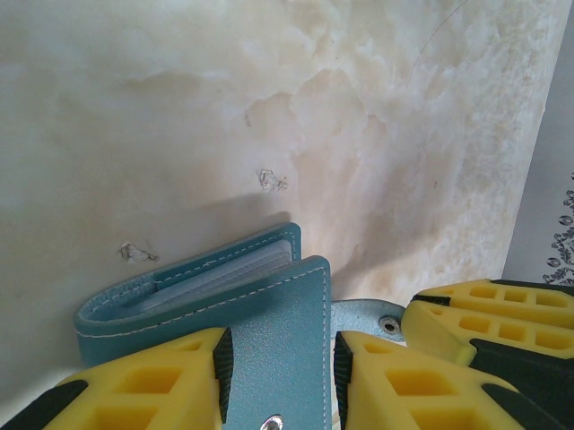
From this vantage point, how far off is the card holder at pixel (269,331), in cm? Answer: The card holder at pixel (269,331) is at a depth of 10.4 cm.
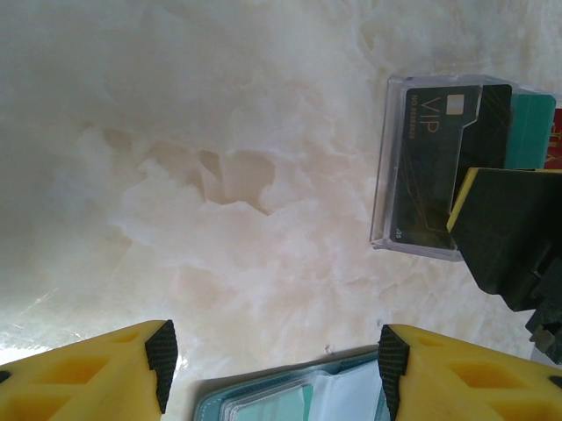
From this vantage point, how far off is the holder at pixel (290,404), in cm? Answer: The holder at pixel (290,404) is at a depth of 18.6 cm.
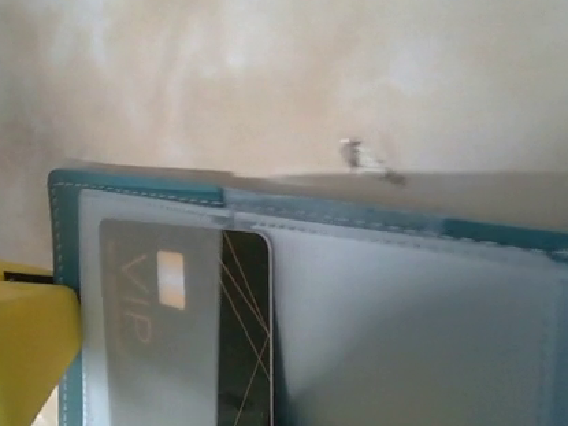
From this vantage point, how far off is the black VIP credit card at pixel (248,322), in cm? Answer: The black VIP credit card at pixel (248,322) is at a depth of 10.2 cm.
